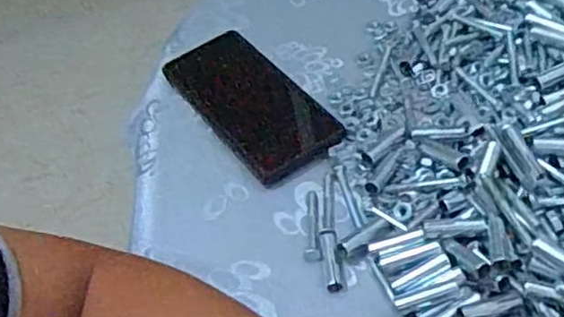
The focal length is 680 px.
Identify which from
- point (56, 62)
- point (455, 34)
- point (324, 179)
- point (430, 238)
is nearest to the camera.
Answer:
point (430, 238)

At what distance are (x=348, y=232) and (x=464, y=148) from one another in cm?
10.0

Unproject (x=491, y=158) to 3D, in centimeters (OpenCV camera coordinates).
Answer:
(13.7, 0.0, 43.4)

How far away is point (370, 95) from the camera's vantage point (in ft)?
1.747

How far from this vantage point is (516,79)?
50.5 centimetres

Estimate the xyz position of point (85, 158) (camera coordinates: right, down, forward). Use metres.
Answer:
(-0.463, -0.001, 1.621)

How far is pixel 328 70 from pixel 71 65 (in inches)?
53.82

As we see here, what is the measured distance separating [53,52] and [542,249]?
162.6cm

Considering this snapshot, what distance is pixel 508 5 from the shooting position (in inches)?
22.15

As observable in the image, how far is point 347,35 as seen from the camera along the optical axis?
584 millimetres

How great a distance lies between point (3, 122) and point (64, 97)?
161mm

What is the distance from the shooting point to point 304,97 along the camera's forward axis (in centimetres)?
54.3

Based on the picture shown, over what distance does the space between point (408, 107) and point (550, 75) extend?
0.107 metres

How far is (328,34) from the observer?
1.929 feet

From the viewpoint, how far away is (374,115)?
1.695ft

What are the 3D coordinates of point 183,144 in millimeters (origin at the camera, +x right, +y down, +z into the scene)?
(-77, -11, 532)

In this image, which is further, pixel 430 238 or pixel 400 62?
pixel 400 62

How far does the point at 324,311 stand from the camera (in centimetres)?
42.3

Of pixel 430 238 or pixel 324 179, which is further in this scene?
pixel 324 179

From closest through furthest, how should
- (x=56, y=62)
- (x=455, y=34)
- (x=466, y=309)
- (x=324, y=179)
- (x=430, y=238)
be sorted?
1. (x=466, y=309)
2. (x=430, y=238)
3. (x=324, y=179)
4. (x=455, y=34)
5. (x=56, y=62)

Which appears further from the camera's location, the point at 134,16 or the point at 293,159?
the point at 134,16

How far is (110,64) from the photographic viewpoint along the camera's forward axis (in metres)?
1.757

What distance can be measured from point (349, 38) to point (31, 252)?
1.077 ft
